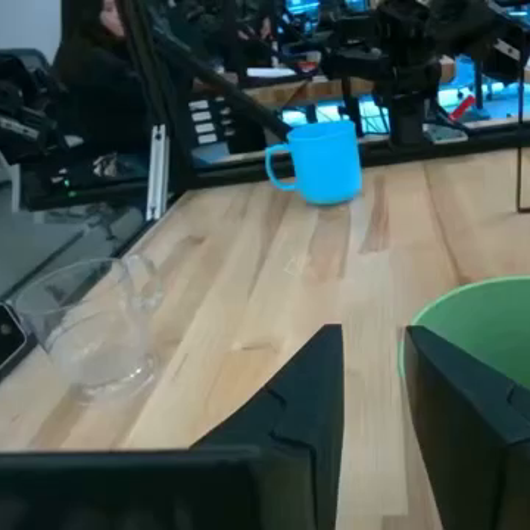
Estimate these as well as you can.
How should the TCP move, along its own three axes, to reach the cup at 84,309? Left: 17.6 centimeters, down: 8.2 centimeters, forward: 18.5 centimeters
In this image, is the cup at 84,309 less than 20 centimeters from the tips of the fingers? No
